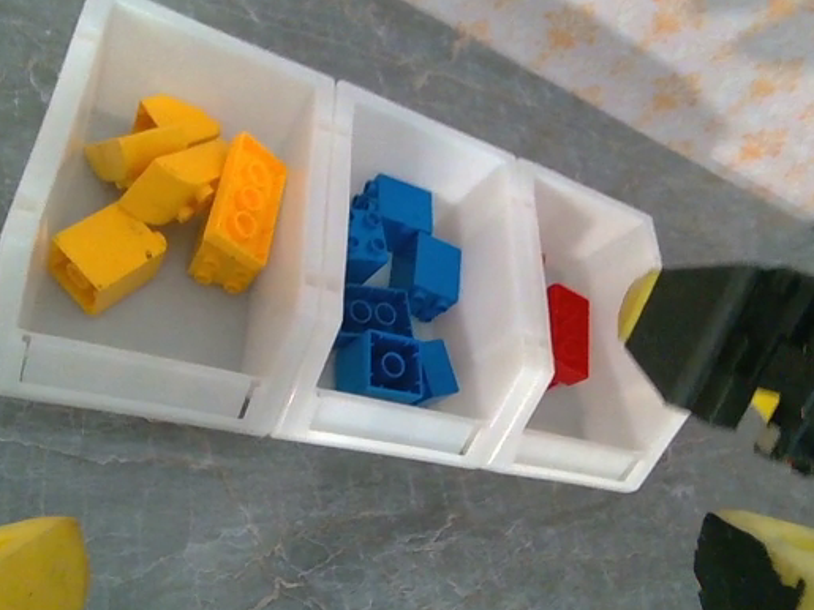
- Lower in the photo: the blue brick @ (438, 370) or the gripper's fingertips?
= The gripper's fingertips
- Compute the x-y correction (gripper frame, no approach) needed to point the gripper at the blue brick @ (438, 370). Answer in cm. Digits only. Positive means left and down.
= [-2.8, 10.4]
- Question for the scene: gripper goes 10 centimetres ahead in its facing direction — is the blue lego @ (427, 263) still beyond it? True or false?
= True
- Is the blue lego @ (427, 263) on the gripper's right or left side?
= right
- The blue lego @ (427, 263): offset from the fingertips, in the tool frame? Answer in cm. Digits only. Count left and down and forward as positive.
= [-2.3, 6.0, 27.6]
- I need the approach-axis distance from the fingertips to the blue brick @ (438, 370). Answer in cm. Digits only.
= 22.6
